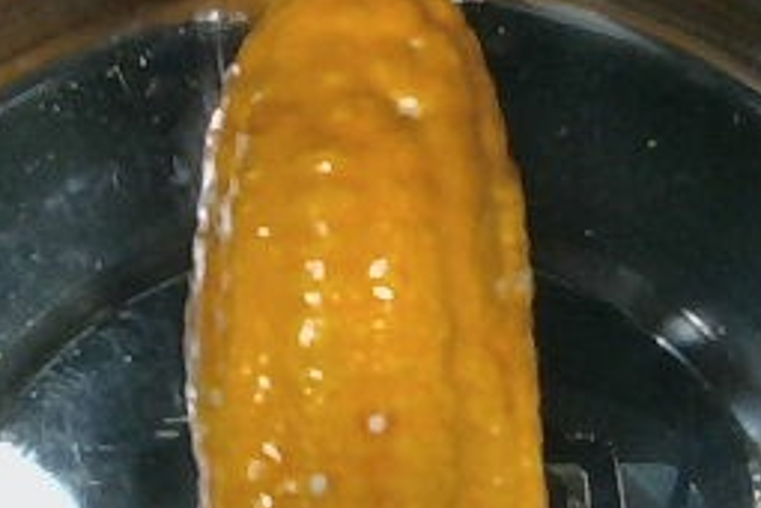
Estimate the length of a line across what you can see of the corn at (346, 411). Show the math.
Physical size ≈ 4.1 cm
Endpoints: (188, 416), (537, 407)
Size in the image = sqrt((537 - 188)^2 + (416 - 407)^2) = 349 px
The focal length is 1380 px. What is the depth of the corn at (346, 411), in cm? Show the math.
Depth = focal length * physical size / size in the image = 1380 * 4.1 / 349 = 16.2 cm
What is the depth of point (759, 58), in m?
0.169
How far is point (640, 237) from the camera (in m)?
0.193
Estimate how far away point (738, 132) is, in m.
0.179
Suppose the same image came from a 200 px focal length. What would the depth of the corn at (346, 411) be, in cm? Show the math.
Depth = focal length * physical size / size in the image = 200 * 4.1 / 349 = 2.3 cm
